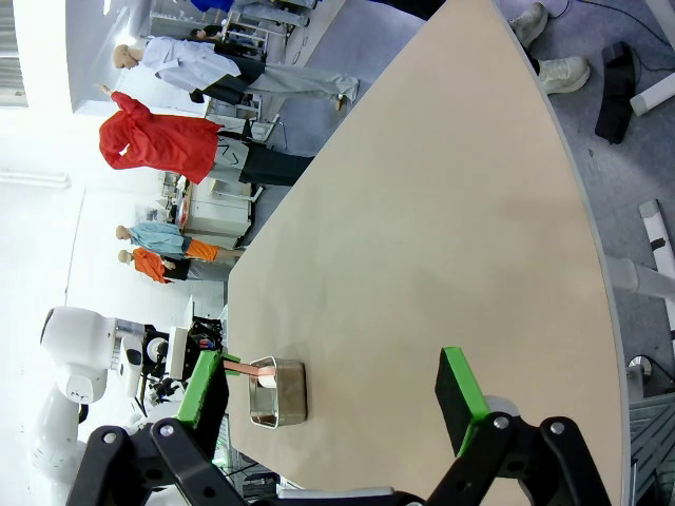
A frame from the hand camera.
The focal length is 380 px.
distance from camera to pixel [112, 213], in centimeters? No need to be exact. ~424 centimeters.
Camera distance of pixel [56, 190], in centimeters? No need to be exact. ~387 centimeters.
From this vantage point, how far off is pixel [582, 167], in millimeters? ~963 millimeters.
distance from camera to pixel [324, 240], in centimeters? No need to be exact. ~62 centimeters.
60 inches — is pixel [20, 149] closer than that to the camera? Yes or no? No.
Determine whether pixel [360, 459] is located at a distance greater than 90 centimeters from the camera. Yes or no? No.
